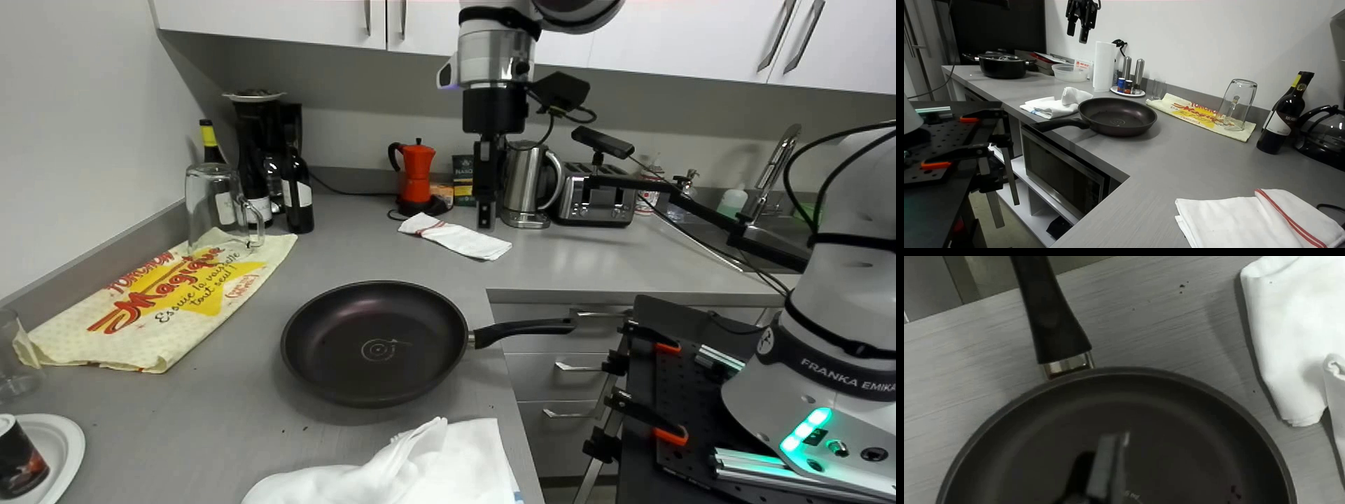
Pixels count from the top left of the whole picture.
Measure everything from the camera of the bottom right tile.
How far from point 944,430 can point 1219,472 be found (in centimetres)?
26.1

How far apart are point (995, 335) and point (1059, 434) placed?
0.105 m

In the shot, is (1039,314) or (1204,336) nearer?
(1039,314)

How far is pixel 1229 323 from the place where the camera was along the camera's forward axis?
1.479 feet

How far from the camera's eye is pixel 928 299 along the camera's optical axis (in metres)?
1.006

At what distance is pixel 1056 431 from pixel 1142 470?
0.293ft

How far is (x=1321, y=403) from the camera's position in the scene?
1.468ft

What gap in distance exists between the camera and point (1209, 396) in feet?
1.334

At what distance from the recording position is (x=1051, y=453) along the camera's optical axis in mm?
461

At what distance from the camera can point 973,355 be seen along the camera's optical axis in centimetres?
45.2

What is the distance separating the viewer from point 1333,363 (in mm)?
425

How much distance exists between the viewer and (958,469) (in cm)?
39.2

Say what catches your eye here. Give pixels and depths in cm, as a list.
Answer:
- pan (1177, 459): 47.0 cm

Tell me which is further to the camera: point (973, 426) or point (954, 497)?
point (973, 426)

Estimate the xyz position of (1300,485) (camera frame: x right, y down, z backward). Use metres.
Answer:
(0.179, 0.108, -0.489)

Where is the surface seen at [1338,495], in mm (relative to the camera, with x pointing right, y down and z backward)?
(221, 120, -494)

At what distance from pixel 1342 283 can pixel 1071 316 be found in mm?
250

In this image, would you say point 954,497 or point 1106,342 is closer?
point 954,497
